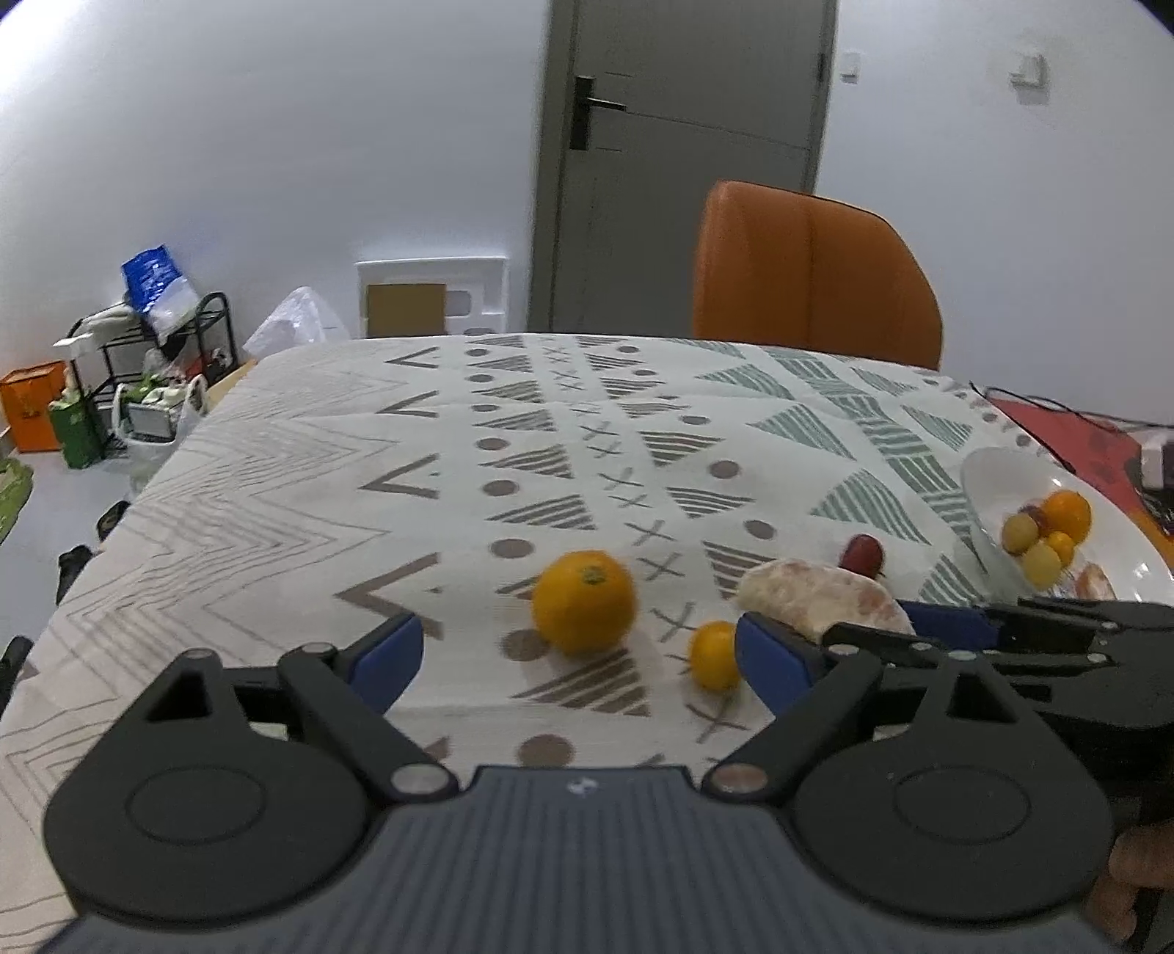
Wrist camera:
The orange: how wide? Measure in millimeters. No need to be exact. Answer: 38
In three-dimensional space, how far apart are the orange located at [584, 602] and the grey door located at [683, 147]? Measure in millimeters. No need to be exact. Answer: 1616
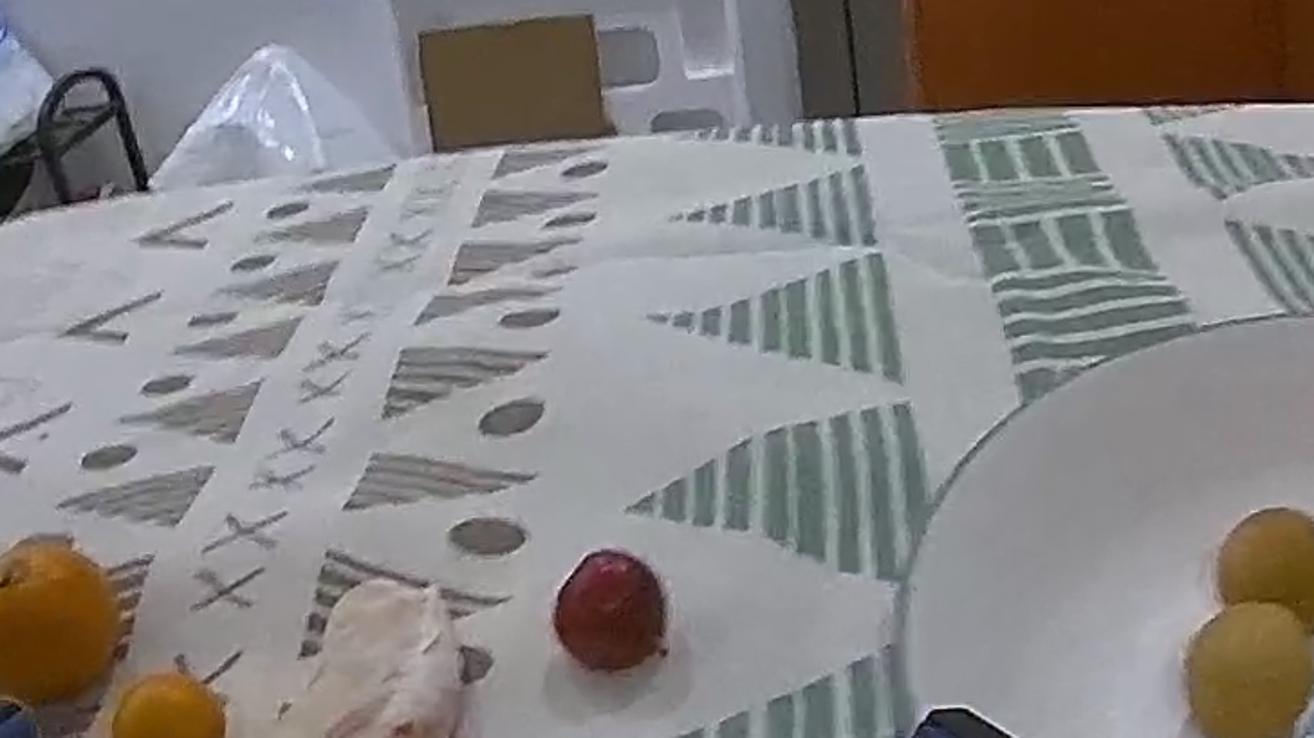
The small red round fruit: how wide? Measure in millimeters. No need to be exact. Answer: 24
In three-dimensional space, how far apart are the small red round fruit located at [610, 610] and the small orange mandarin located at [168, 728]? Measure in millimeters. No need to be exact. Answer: 96
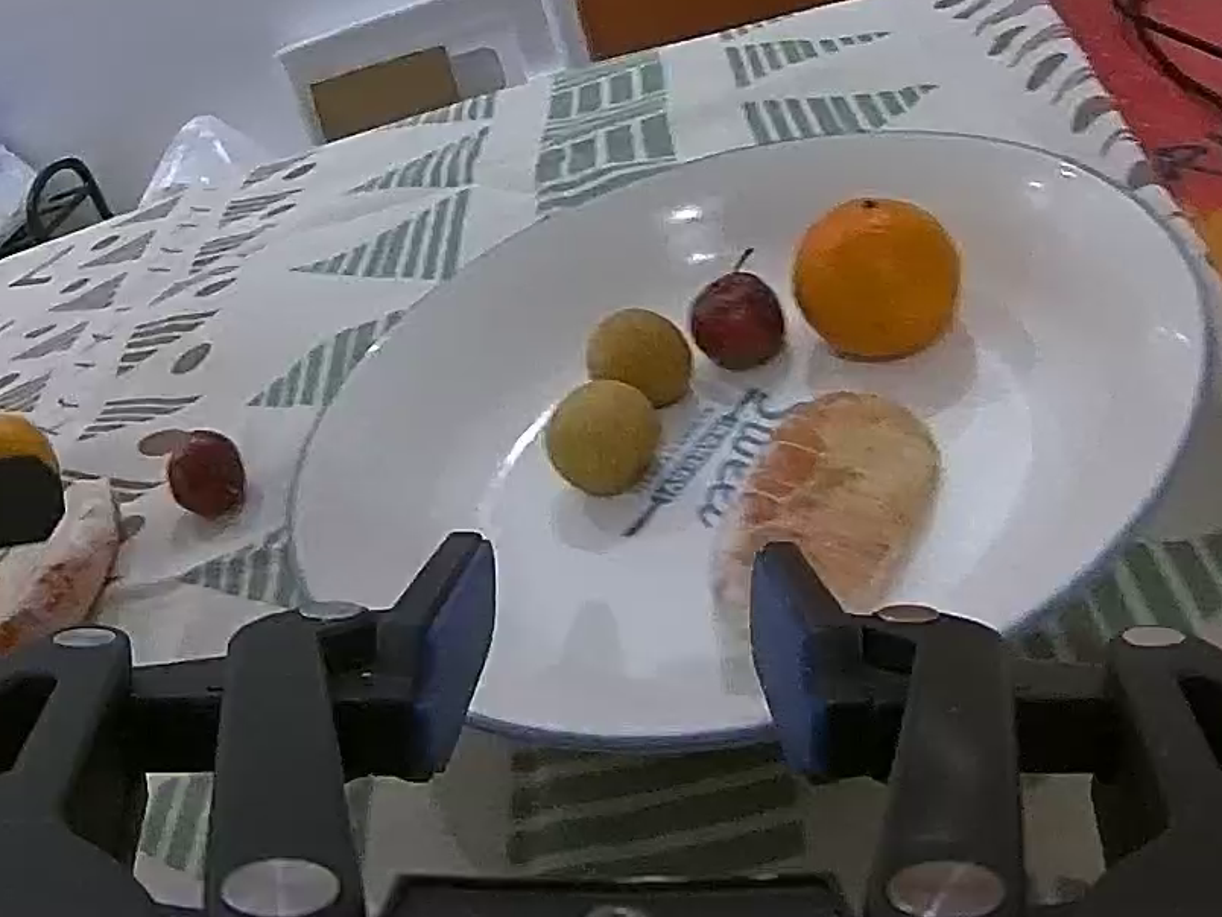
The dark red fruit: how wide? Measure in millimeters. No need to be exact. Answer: 26
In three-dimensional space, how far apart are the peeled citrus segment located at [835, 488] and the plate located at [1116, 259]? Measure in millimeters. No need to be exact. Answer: 83
